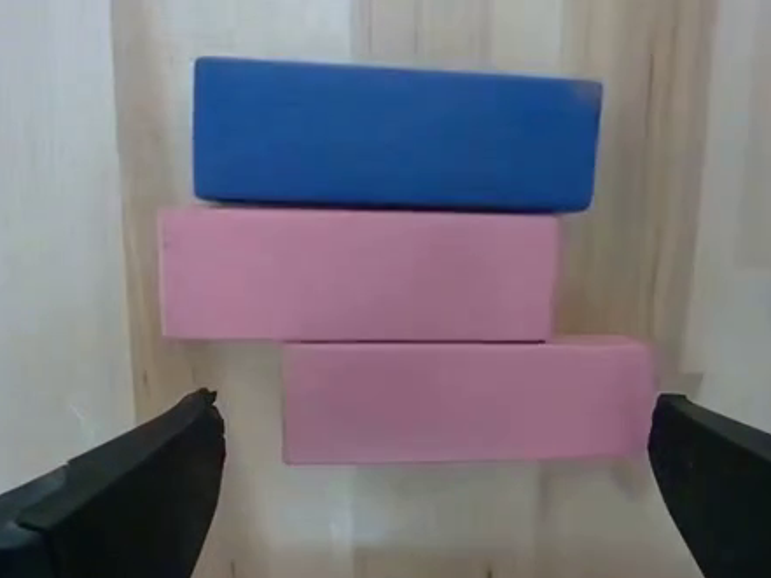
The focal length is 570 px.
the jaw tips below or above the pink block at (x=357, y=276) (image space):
below
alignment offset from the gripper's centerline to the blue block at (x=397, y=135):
left by 0.9 cm, up by 5.2 cm
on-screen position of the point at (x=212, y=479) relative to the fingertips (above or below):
below
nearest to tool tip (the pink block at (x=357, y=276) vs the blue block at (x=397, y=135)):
the pink block
